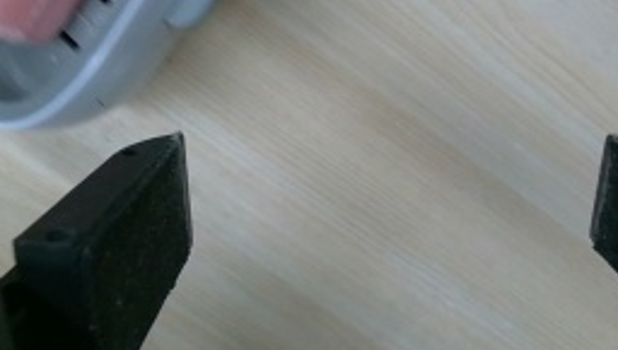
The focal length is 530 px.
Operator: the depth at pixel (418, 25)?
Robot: 0.189 m
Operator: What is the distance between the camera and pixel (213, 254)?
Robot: 0.213 m
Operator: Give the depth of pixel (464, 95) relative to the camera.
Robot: 0.193 m
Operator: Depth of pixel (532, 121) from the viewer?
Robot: 0.193 m
